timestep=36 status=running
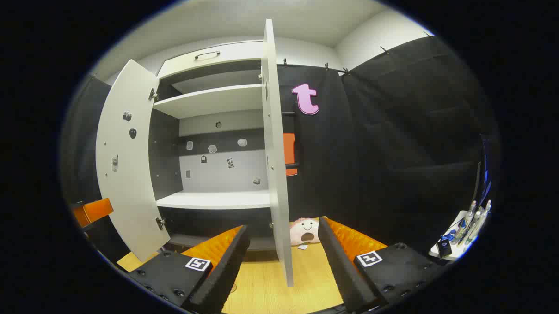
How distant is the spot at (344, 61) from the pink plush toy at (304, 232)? roughly 1799 mm
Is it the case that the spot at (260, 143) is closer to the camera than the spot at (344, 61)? Yes
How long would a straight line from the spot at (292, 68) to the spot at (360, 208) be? Straight line: 1472 mm.
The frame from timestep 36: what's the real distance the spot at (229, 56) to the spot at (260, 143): Close to 521 mm.
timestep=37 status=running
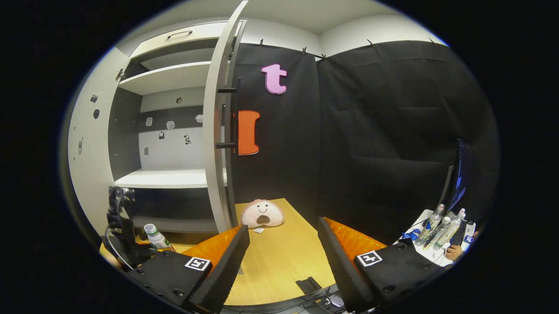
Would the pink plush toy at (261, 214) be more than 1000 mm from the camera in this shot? No
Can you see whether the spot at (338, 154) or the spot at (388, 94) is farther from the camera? The spot at (338, 154).
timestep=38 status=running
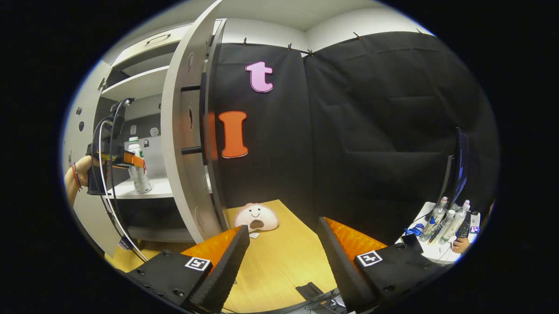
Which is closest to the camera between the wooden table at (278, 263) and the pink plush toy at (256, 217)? The wooden table is closest.
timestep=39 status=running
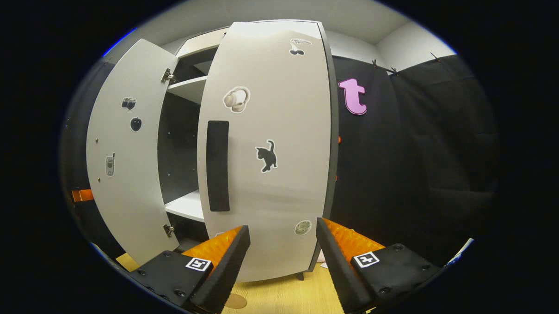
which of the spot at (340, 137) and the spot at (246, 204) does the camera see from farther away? The spot at (340, 137) lies farther out.
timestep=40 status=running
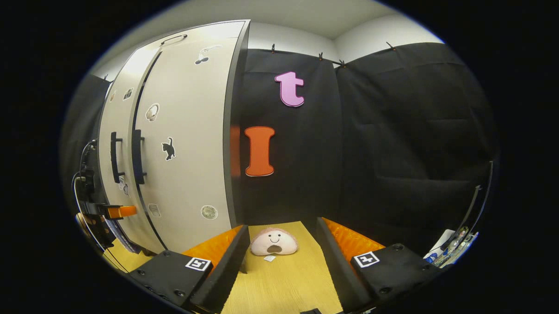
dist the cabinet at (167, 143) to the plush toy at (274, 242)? Around 562 mm, point to point.
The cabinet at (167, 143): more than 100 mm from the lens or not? Yes
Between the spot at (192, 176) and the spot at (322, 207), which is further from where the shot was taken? The spot at (322, 207), it's more distant.
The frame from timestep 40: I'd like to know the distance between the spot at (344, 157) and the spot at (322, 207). Looks like 440 mm.
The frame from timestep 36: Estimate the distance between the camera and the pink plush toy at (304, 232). Close to 660 mm.
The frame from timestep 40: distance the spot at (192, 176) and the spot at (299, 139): 735 mm or so.
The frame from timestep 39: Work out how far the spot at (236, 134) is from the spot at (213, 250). Straight line: 244 mm.
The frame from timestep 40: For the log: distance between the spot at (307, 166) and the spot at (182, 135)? It comes to 790 mm.
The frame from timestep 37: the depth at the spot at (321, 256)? Around 493 mm.
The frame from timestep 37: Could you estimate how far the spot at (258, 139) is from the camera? It's about 996 mm away.
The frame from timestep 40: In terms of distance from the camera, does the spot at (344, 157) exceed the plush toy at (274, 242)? Yes
